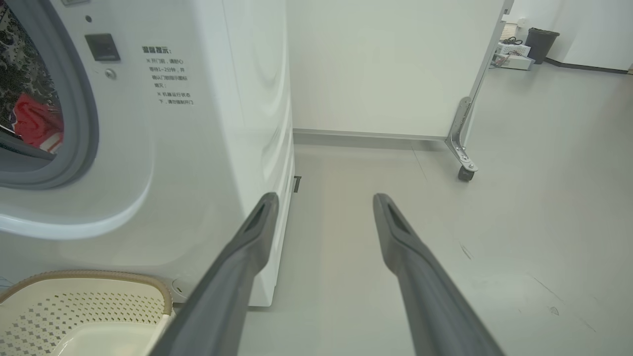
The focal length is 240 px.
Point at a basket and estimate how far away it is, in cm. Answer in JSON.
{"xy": [93, 313], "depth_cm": 39.0}
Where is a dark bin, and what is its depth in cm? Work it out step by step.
Location: (541, 37)
Endpoints: (527, 36), (549, 49)
Size in pixels = √((549 − 527)² + (49 − 36)²) = 26 px
Actual size ≈ 22.2 cm
Distance = focal length × actual size ÷ size in pixels = 240 × 22.2 ÷ 26 = 204.9 cm
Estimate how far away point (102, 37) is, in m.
0.176
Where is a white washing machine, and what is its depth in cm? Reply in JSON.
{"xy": [132, 203], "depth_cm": 27.8}
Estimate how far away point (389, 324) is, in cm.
43.1
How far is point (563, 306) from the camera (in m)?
0.458
